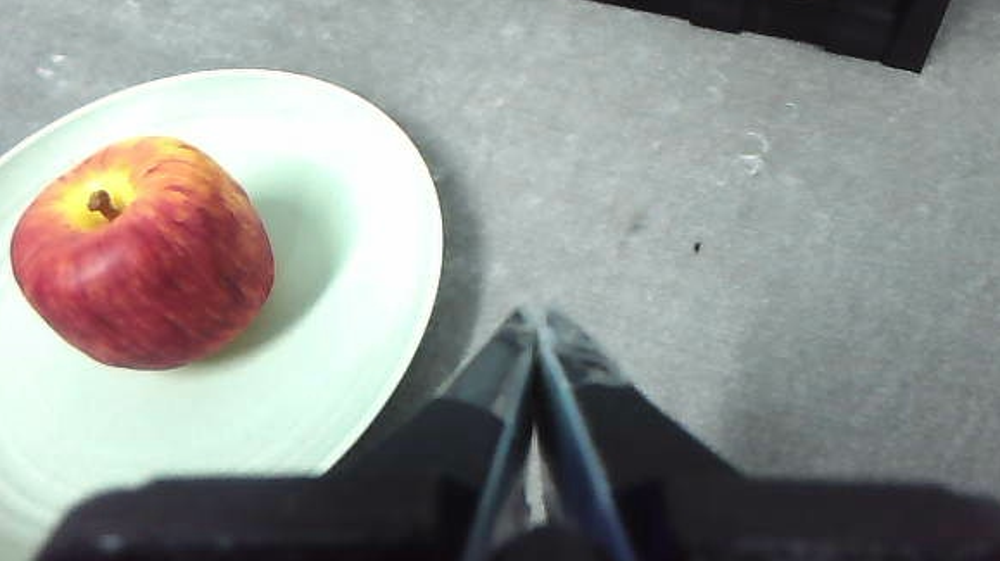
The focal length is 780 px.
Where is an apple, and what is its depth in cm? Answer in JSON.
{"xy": [140, 254], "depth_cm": 22.7}
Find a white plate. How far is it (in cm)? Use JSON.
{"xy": [68, 427], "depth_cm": 26.2}
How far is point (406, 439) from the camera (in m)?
0.086
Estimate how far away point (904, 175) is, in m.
0.302
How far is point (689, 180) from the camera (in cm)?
30.8
